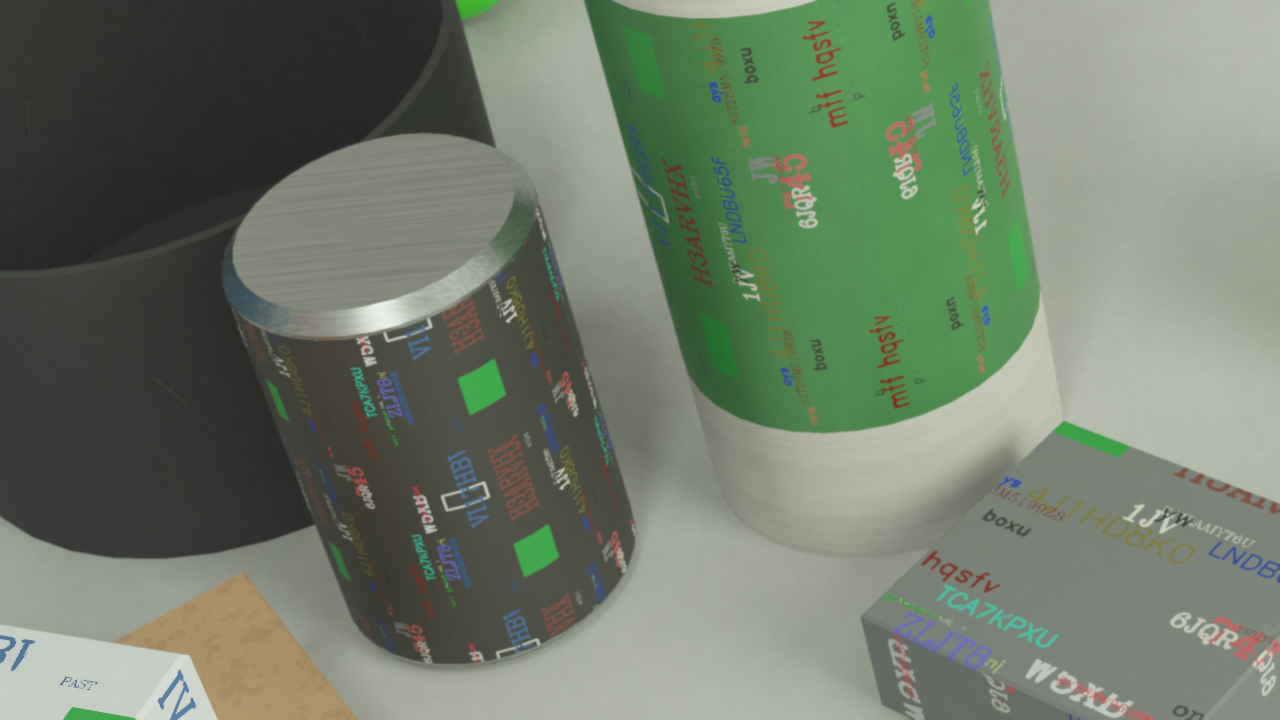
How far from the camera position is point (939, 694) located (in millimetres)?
654

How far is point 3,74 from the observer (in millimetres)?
847

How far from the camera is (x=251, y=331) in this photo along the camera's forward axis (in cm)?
66.5

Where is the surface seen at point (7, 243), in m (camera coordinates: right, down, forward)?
(-0.183, -0.034, 0.862)

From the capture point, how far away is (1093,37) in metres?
0.87

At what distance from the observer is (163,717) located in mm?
411

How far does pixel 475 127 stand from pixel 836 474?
0.15m

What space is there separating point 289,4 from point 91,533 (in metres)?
0.17

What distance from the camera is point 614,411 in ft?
2.56

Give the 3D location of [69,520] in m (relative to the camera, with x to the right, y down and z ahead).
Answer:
(-0.148, 0.042, 0.776)

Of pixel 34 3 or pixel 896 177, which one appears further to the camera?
pixel 34 3

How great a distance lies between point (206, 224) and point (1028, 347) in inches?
11.35

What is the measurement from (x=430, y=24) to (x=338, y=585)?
0.17 m

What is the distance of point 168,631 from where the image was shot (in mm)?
677

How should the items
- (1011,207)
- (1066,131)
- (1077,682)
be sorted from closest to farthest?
(1077,682)
(1011,207)
(1066,131)

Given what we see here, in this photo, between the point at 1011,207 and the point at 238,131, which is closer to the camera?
the point at 1011,207

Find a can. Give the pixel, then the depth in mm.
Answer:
(433, 397), 661 mm

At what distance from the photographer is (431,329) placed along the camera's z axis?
650 millimetres
